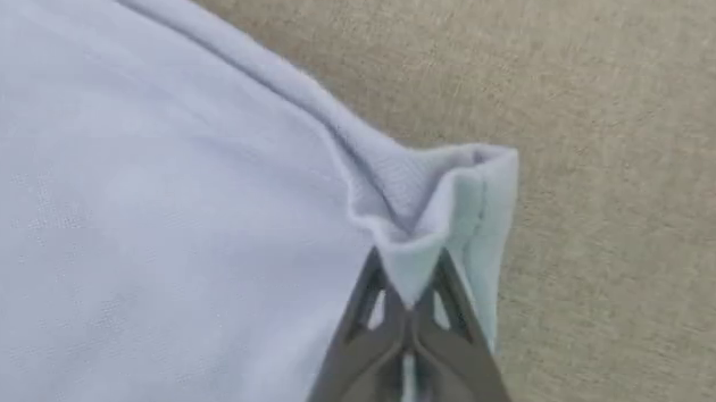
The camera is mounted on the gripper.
**Question:** what is distance of pixel x=288, y=168 to the camera
Use inches. Leave out the unit.
**Answer:** 6.5

**Question:** Estimate the distance between the camera and pixel x=598, y=142. Use inches. Leave out the unit.
**Answer:** 7.4

**Question:** Tell me the distance between pixel x=47, y=308 and pixel x=574, y=101. Use inches. Leave out the unit.
**Answer:** 7.1

**Question:** Pixel x=11, y=219: less than 10 inches from camera? Answer yes or no.
**Answer:** Yes

**Question:** What's the distance to pixel x=589, y=353 from the camera position? Use inches. Leave out the unit.
**Answer:** 7.0

